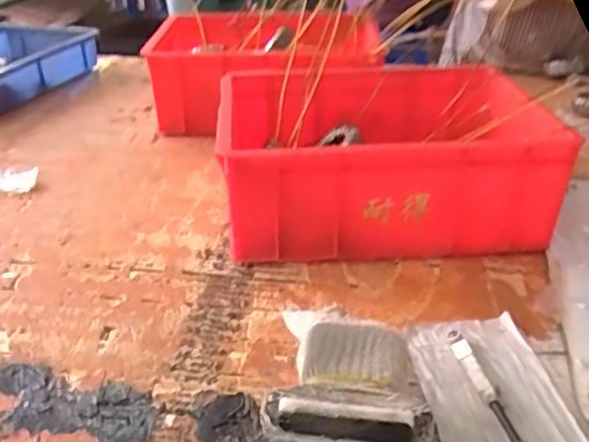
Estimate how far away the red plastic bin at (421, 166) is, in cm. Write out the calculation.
Edge pixels: (216, 156), (582, 145)
True size ≈ 48.6 cm
Size in pixels = √((582 − 216)² + (156 − 145)²) = 366 px
Focal length ≈ 620 px
Distance = focal length × true size / size in pixels = 620 × 48.6 / 366 = 82.3 cm
